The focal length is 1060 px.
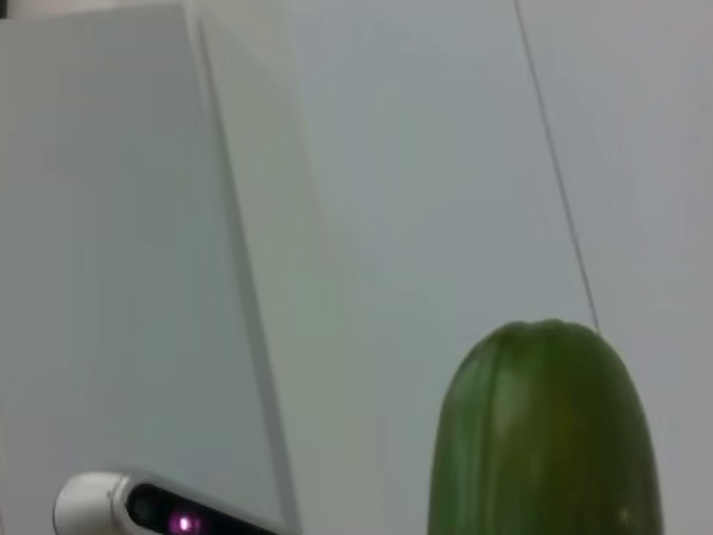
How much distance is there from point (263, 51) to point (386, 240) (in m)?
0.34

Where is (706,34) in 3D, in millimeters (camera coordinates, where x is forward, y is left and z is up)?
(546, -171, 114)

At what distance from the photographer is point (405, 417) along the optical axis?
35.87 inches

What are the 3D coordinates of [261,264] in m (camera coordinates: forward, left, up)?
(1.245, 0.111, 0.003)

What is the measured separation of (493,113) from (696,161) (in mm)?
183

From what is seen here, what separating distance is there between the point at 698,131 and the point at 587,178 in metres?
0.09

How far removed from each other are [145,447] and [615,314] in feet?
2.46

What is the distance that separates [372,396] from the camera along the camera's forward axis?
3.192ft

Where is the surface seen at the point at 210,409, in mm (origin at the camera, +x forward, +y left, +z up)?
(1266, 176, -170)

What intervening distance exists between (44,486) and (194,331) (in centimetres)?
25.1

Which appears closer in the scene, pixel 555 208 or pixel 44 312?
pixel 555 208

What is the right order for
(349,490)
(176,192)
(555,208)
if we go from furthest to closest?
(176,192) → (349,490) → (555,208)

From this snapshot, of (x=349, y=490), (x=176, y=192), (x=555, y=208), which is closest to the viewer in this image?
(x=555, y=208)

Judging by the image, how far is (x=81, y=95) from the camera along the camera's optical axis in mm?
1308

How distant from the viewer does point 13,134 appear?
1.28 meters

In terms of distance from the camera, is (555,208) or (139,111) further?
(139,111)

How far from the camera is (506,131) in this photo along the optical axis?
0.71m

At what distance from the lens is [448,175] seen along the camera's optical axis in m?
0.78

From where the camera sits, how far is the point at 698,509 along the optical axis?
1.962 feet

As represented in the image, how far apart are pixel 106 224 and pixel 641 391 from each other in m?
0.81

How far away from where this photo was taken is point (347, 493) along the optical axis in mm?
1078

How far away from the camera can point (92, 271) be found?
1.27m

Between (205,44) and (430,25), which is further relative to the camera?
(205,44)
